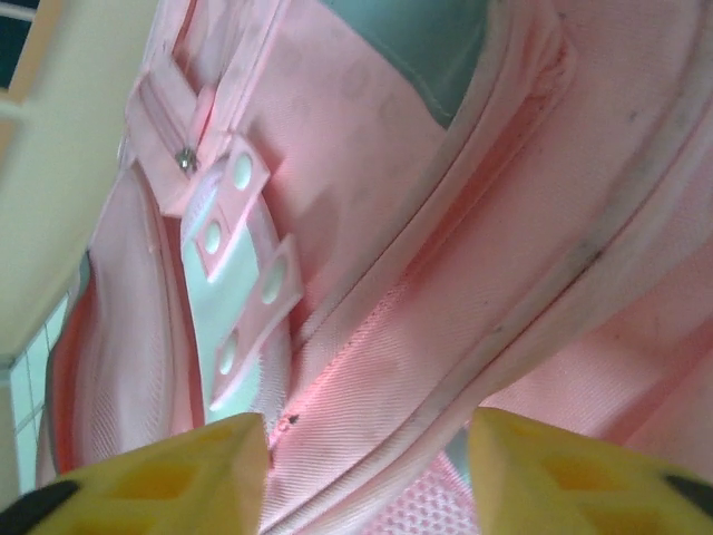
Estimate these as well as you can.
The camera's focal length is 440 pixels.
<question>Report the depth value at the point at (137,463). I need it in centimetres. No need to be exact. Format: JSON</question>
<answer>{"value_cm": 7}</answer>
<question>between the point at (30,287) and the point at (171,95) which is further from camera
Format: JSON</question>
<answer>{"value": "point at (30,287)"}</answer>
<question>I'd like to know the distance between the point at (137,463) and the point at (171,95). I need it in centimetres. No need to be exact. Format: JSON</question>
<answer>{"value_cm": 23}</answer>
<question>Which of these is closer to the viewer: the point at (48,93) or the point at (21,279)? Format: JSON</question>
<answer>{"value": "point at (48,93)"}</answer>
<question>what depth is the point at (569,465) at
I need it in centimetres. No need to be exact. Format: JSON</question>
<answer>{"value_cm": 7}</answer>
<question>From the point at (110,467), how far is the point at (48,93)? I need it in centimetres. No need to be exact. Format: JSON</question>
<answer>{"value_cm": 38}</answer>
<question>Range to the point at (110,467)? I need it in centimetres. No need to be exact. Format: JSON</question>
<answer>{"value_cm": 7}</answer>
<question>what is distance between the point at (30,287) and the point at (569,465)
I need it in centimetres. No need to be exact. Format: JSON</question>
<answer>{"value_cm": 68}</answer>
